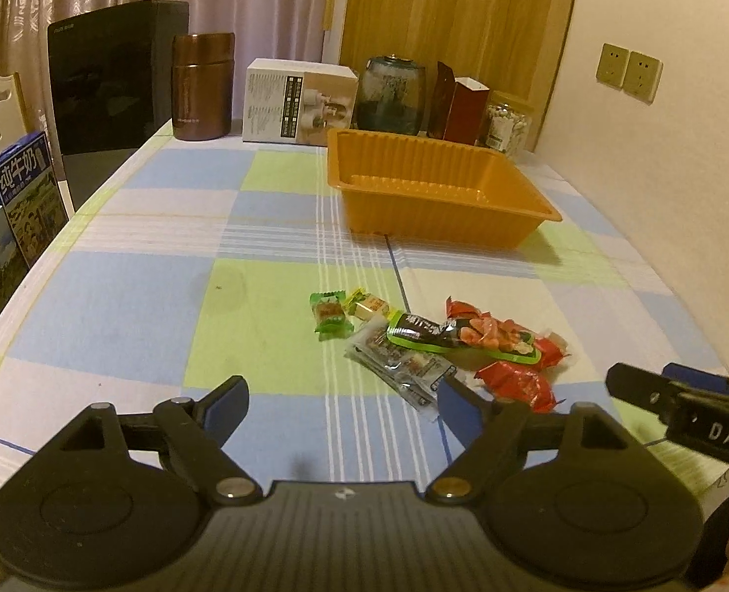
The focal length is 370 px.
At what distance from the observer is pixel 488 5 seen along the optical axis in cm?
56.7

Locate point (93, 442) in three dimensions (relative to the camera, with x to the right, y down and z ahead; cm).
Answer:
(-7.1, 3.9, 7.2)

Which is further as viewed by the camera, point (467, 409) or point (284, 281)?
point (284, 281)

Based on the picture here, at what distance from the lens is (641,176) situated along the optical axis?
1.635 ft

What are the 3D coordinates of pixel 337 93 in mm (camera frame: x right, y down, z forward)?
(-42, -333, 541)

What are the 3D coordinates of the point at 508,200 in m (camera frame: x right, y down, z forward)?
(0.204, -0.133, 0.483)

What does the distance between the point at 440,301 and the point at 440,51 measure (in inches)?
23.65

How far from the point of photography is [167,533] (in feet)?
0.142

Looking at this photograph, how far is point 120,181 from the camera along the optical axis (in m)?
0.424

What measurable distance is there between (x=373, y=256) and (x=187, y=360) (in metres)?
0.212

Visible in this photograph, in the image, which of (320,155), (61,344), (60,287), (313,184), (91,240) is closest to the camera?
(61,344)

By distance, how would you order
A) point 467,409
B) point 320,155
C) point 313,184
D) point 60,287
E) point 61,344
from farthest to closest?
point 320,155 > point 313,184 > point 60,287 > point 61,344 > point 467,409

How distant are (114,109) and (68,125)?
6.01 inches

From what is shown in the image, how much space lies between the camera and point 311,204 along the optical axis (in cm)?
44.0

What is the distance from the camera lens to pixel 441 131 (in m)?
0.656

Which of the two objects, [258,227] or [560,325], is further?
[258,227]

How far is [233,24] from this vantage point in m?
1.142

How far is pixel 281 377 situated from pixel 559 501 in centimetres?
22.0

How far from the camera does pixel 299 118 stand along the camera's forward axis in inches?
22.02

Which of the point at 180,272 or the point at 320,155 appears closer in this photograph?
the point at 180,272

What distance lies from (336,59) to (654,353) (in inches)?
29.61

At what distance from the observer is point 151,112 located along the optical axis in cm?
68.2

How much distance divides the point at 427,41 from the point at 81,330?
76.5cm
